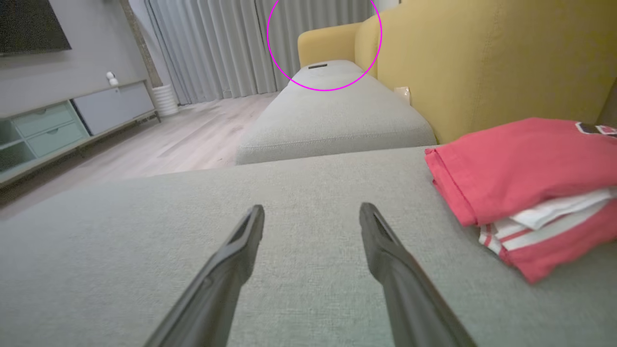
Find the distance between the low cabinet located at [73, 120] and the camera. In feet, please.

6.0

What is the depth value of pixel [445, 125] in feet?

2.0

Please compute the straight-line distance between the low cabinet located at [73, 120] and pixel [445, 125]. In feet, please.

8.6

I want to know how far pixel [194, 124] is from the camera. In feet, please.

8.1

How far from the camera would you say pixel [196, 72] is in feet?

11.6

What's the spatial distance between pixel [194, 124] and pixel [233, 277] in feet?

9.1

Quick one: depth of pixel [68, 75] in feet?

6.9

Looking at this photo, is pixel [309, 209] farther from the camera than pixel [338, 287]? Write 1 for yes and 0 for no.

1

